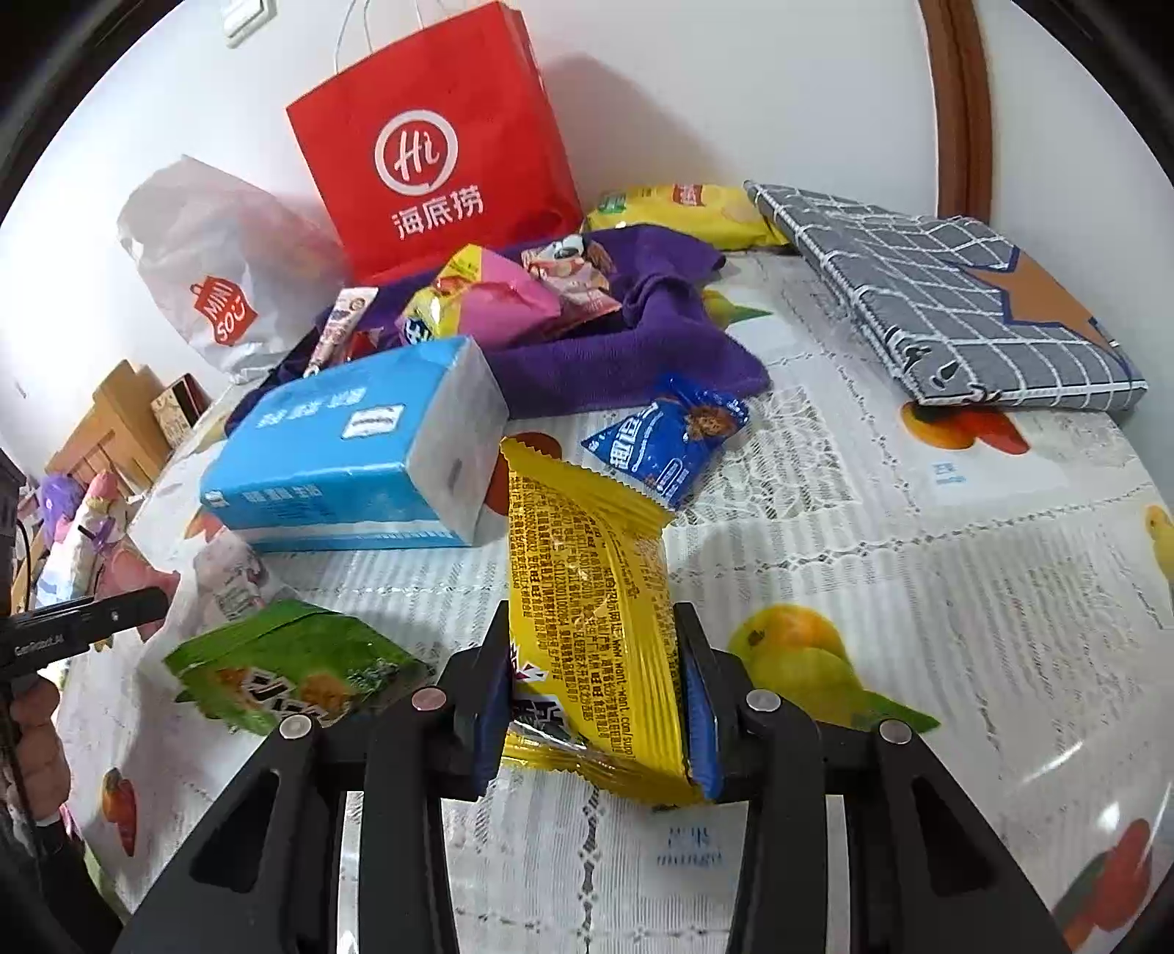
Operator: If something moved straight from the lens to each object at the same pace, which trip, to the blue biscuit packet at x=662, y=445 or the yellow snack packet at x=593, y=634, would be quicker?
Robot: the yellow snack packet
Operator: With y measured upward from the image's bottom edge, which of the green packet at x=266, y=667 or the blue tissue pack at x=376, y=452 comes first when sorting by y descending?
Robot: the blue tissue pack
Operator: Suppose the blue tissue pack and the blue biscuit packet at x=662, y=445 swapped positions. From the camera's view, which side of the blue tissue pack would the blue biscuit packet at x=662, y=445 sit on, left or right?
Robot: left
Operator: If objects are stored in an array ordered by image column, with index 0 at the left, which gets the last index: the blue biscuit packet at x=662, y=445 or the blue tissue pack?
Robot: the blue biscuit packet
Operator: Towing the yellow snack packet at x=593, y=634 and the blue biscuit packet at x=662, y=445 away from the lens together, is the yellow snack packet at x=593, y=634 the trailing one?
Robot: yes
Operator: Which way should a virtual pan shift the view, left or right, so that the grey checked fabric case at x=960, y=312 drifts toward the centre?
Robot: right
